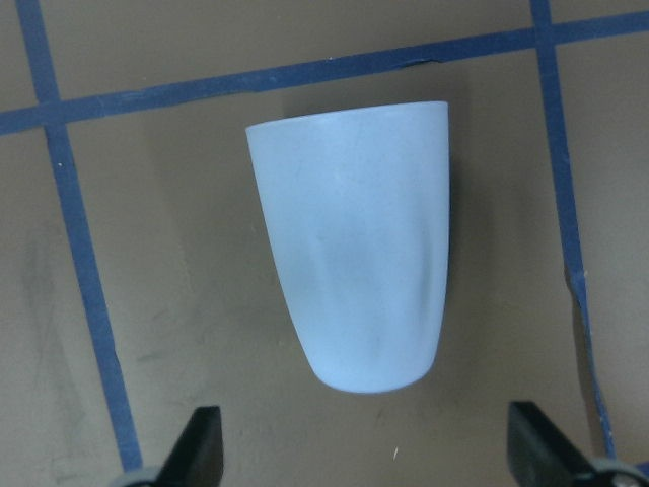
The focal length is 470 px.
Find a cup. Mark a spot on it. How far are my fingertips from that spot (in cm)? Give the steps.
Where the fingertips would meet: pixel (361, 414), depth ≈ 16.0 cm
Cup: pixel (352, 182), depth ≈ 15.9 cm
Ahead = object depth − fingertip depth = 15.9 − 16.0 = -0.1 cm
Right of the fingertips ≈ -0.3 cm
Down from the fingertips ≈ -7.9 cm
Straight-line distance = √(ahead² + right² + down²) = √((-0.1)² + (-0.3)² + (-7.9)²) = 7.9 cm
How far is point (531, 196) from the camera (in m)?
0.234
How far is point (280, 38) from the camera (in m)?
0.216
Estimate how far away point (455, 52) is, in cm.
22.4
